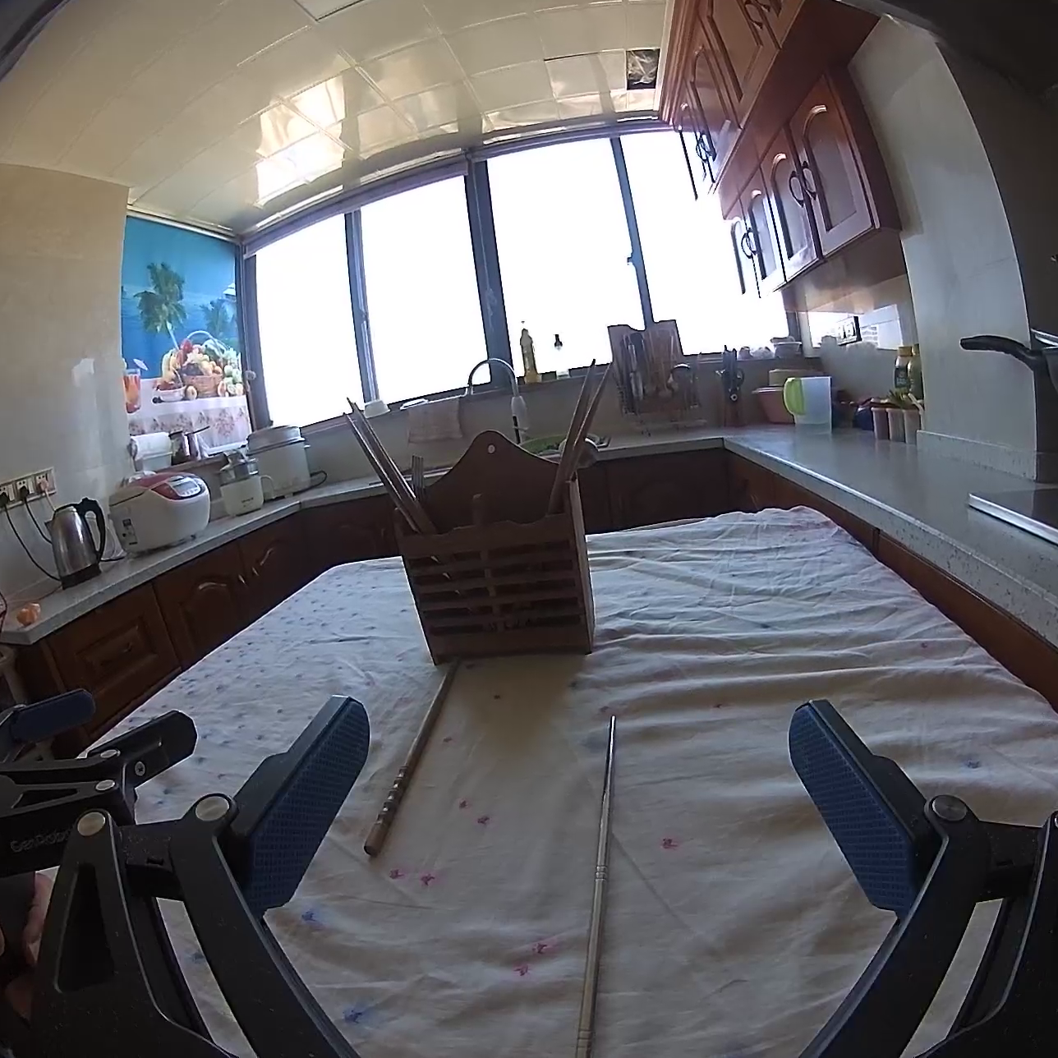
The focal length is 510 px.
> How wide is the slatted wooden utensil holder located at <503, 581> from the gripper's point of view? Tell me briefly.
Approximately 148 mm.
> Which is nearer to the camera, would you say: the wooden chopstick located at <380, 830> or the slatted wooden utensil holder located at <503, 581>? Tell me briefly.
The wooden chopstick, it seems.
